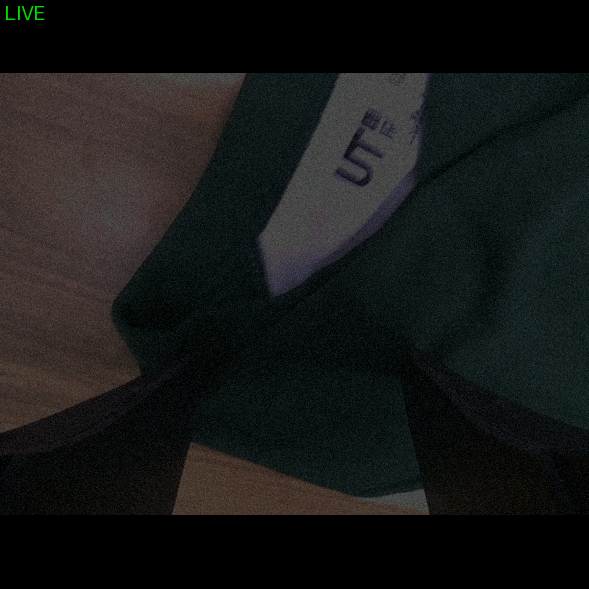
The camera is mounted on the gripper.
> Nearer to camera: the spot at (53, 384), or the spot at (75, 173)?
The spot at (75, 173) is closer to the camera.
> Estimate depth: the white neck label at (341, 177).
12.7 centimeters, roughly.
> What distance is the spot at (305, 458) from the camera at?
The depth is 15.8 centimeters.
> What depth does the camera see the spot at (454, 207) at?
The depth is 12.8 centimeters.
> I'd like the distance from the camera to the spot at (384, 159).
I'd say 12.5 centimeters.
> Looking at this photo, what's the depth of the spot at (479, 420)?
Its depth is about 8.0 centimeters.
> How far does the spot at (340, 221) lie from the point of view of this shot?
13.2 centimeters from the camera.
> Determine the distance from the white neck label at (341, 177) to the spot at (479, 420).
About 7.9 centimeters.
